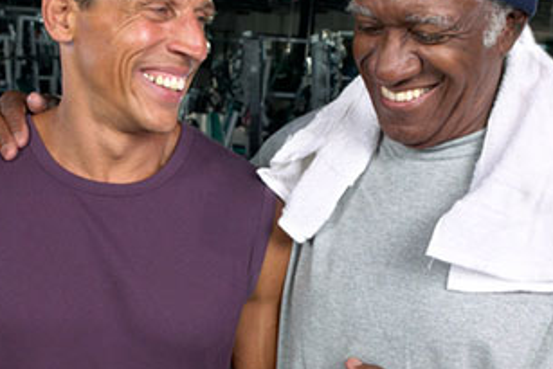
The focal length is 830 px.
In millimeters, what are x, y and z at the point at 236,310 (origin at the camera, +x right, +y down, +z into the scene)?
(-59, 187, 1231)

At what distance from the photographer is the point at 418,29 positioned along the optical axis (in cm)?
97

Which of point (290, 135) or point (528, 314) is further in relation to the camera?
point (290, 135)

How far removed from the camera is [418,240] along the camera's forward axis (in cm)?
101

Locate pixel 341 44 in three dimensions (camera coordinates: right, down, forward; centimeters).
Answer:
(70, -151, 894)

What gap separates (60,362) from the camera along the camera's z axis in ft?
3.82

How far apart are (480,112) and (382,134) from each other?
0.14m

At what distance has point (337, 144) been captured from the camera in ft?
3.67

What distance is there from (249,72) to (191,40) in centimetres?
674

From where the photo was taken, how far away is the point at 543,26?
9058 mm

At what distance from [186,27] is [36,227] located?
1.18 ft

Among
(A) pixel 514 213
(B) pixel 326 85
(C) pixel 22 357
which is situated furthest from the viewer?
(B) pixel 326 85

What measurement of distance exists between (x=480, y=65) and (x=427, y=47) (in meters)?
0.07

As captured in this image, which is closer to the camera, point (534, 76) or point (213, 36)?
point (534, 76)

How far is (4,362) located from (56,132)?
35 centimetres

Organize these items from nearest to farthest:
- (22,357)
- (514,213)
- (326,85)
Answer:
(514,213)
(22,357)
(326,85)

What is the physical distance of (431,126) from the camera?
1.02 meters

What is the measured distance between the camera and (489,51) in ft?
3.28

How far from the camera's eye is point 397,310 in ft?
3.28

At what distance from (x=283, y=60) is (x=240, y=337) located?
8.70 meters

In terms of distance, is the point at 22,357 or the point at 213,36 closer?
the point at 22,357

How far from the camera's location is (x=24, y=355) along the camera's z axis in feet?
3.82

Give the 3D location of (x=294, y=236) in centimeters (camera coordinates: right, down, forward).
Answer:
(2, 7, 109)
